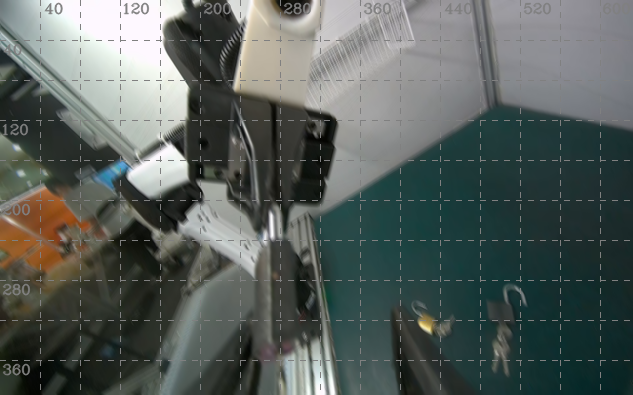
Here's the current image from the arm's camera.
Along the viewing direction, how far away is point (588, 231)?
0.365 meters.
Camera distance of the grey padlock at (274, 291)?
0.065 meters.
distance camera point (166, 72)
0.568 meters.
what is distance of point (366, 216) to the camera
0.668 meters.
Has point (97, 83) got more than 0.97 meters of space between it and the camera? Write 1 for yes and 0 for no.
0
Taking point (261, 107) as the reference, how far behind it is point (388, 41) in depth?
0.463 meters.
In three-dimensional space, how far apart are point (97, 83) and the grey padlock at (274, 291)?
0.800 meters.
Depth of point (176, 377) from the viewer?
0.594 meters.
